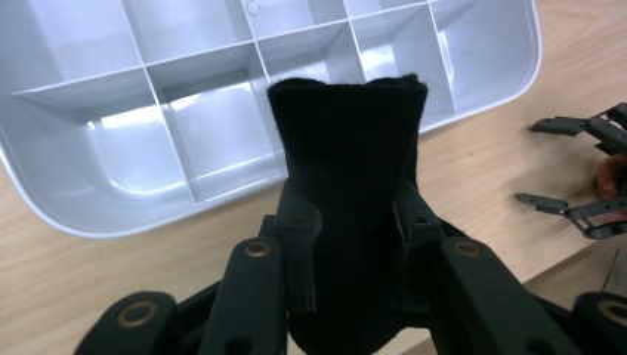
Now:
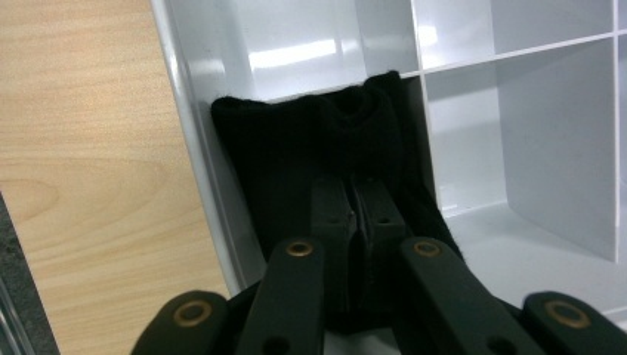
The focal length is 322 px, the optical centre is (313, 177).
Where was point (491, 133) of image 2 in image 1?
[253, 110]
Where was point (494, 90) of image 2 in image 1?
[248, 83]
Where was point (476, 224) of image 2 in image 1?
[253, 169]
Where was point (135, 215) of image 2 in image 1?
out of view
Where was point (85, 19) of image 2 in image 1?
out of view
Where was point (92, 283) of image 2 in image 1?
out of view
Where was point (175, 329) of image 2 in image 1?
on the gripper
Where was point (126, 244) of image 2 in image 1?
out of view
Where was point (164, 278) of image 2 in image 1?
[27, 250]
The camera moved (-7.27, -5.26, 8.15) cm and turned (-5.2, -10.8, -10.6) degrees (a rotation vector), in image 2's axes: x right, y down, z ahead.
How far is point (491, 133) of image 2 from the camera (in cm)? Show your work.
Match in image 1: (253, 110)
Lens distortion: small
Corrected for the turn = (253, 110) rotated by (5.2, 10.8, 10.6) degrees = (330, 76)
Disparity in x = 330 - 491 = -161 px
Pixels from centre = 330 - 313 = 17 px
Depth = (focal length * move right - pixels from centre * move ahead) / disparity = (322 * (-7.27) - 17 * 8.15) / (-161) = (-2340.94 - 138.55) / (-161) = -2479.49 / (-161) = 15.4 cm
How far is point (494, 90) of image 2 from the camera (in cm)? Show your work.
Match in image 1: (248, 83)
Lens distortion: small
Corrected for the turn = (248, 83) rotated by (5.2, 10.8, 10.6) degrees = (329, 47)
Disparity in x = 329 - 494 = -165 px
Pixels from centre = 329 - 313 = 16 px
Depth = (focal length * move right - pixels from centre * move ahead) / disparity = (322 * (-7.27) - 16 * 8.15) / (-165) = (-2340.94 - 130.4) / (-165) = -2471.34 / (-165) = 15.0 cm
